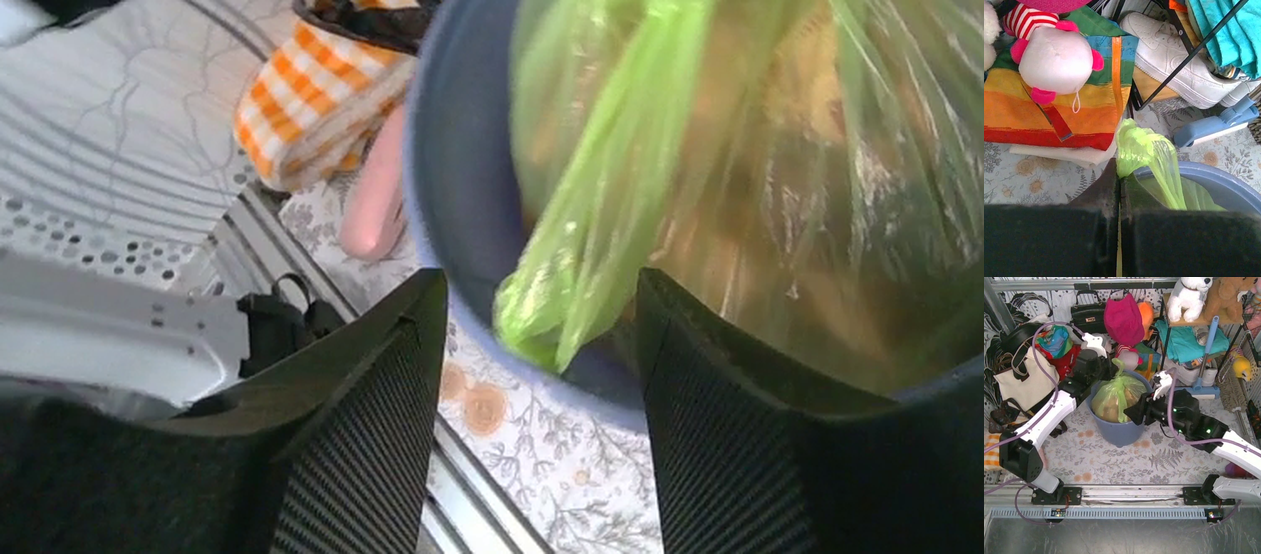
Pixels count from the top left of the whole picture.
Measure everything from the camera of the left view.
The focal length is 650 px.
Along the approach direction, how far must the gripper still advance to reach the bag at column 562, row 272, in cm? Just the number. 1
